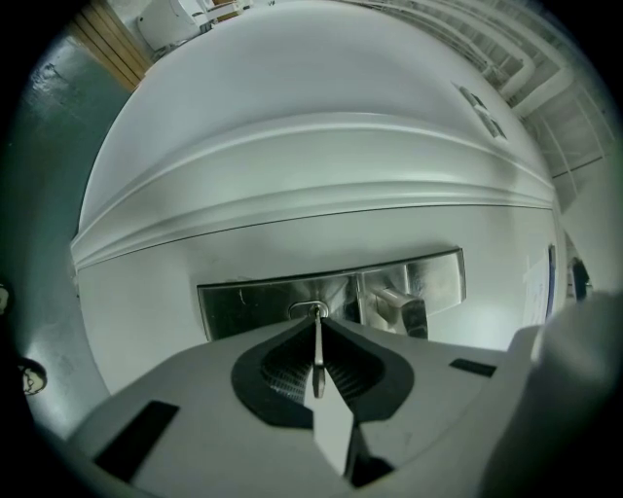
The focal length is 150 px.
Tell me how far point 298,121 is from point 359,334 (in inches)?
7.72

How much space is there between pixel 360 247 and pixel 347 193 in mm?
58

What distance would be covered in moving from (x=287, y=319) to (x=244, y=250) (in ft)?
0.266

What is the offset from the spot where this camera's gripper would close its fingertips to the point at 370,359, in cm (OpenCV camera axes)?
(1.8, -0.2, -5.5)

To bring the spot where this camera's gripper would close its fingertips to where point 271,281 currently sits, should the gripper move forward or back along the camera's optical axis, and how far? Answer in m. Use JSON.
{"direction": "forward", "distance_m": 0.026}

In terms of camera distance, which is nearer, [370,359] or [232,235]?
[370,359]

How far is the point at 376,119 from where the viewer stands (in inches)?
5.00

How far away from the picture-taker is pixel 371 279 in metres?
0.131

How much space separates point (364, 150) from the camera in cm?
13.4

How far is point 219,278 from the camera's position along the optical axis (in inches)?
5.53

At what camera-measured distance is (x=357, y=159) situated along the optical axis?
13.6 centimetres

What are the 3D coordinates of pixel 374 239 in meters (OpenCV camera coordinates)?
(0.062, -0.008, 0.145)

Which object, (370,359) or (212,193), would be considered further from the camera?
(212,193)

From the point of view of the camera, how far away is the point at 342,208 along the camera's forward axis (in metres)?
0.147

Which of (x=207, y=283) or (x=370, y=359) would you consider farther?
(x=207, y=283)

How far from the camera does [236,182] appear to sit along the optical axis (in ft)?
0.452

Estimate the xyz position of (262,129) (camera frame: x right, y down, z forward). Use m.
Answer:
(-0.056, -0.127, 0.128)

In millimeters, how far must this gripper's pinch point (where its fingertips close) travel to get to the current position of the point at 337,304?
24

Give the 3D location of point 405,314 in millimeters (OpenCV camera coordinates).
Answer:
(61, 45, 84)

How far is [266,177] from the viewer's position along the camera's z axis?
13.8cm

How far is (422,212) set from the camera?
14.9 cm

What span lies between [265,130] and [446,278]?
0.261 metres

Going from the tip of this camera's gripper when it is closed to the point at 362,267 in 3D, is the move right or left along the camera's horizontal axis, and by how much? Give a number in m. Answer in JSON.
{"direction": "right", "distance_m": 0.039}

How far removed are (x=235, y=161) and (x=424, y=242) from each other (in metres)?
0.229

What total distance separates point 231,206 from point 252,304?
10.5 cm
